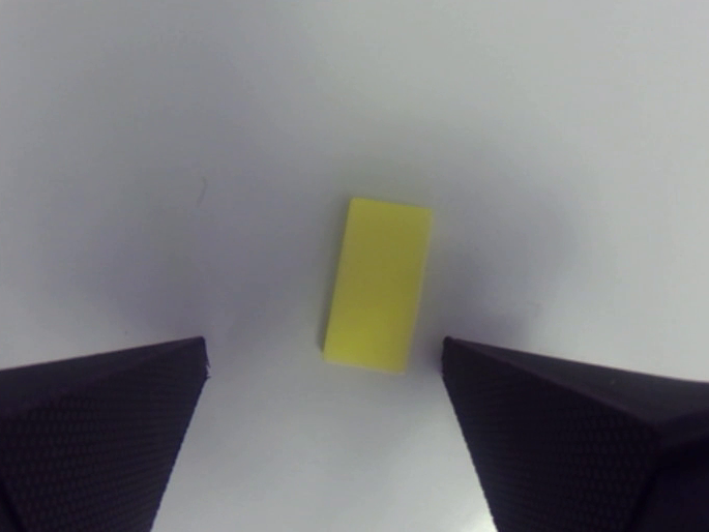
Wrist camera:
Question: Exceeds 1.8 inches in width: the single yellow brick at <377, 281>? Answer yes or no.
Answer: No

